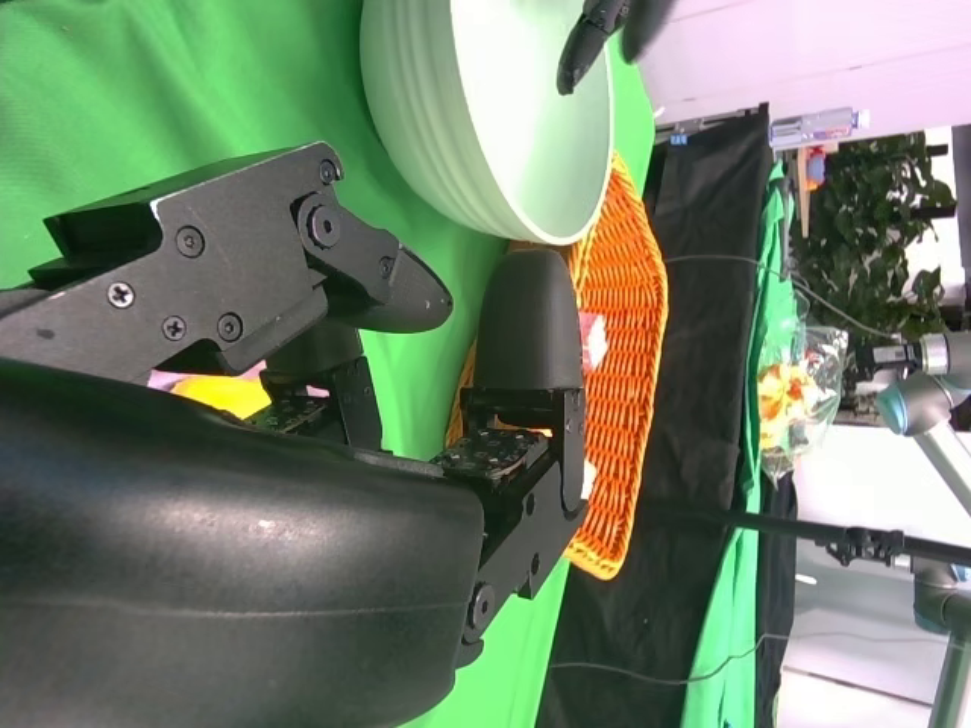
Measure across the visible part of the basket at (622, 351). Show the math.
Actual span ~ 31.2 cm
Opposite edges: (616, 153), (616, 575)
Span in the image = 575 - 153 = 422 px
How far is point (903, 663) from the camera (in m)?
1.465
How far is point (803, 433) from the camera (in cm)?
99.0
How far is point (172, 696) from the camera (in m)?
0.062
